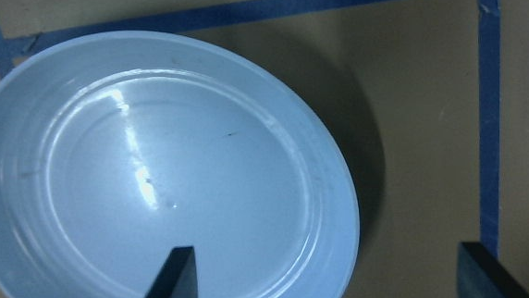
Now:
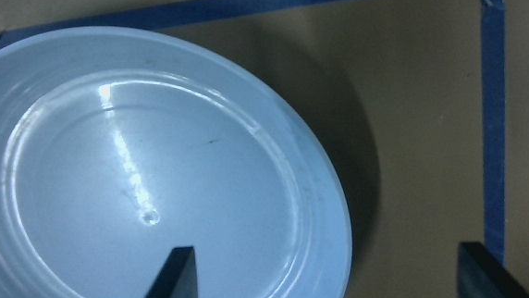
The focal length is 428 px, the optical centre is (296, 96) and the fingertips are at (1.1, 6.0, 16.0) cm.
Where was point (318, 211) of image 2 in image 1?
[328, 198]
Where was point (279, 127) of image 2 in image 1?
[294, 121]
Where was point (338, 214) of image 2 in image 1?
[347, 200]
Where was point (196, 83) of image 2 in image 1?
[217, 81]
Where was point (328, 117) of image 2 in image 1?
[338, 112]
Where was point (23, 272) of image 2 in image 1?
[54, 255]
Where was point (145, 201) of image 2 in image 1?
[168, 189]
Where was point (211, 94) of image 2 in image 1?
[231, 91]
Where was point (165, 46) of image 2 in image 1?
[188, 48]
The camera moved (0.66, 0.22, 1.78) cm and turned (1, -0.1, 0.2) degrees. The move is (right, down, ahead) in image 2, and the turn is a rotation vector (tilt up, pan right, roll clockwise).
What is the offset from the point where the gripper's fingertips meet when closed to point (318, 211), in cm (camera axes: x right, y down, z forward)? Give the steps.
Same point in image 1: (328, 198)
Lens distortion: small
Corrected for the turn = (328, 198) rotated by (-1, 0.1, -0.2) degrees = (329, 206)
Disparity in x = 329 - 318 = 11 px
Pixels from centre = 329 - 296 = 33 px
Depth = (focal length · move right - pixels from centre · move ahead) / disparity = (428 · 0.66 - 33 · 1.78) / 11 = (282.48 - 58.74) / 11 = 223.74 / 11 = 20.3 cm
Right of the camera = (x - centre x) · depth / focal length = (318 - 296) · 20.3 / 428 = 1.0 cm
Down from the camera = (y - centre y) · depth / focal length = (211 - 96) · 20.3 / 428 = 5.5 cm
From the fingertips = (right, down, depth) - fingertips = (1.0, 5.5, 20.3) - (1.1, 6.0, 16.0) = (-0.1, -0.5, 4.3) cm
Between the fingers? no
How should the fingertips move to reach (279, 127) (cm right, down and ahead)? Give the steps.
Same point in image 1: (294, 121)
Lens distortion: small
Corrected for the turn = (294, 121) rotated by (-1, 0.1, -0.2) degrees = (295, 129)
Disparity in x = 295 - 279 = 16 px
Pixels from centre = 295 - 296 = -1 px
Depth = (focal length · move right - pixels from centre · move ahead) / disparity = (428 · 0.66 - (-1) · 1.78) / 16 = (282.48 - (-1.78)) / 16 = 284.26 / 16 = 17.8 cm
Right of the camera = (x - centre x) · depth / focal length = (279 - 296) · 17.8 / 428 = -0.7 cm
Down from the camera = (y - centre y) · depth / focal length = (127 - 96) · 17.8 / 428 = 1.3 cm
From the fingertips = (right, down, depth) - fingertips = (-0.7, 1.3, 17.8) - (1.1, 6.0, 16.0) = (-1.8, -4.7, 1.8) cm
Between the fingers? no
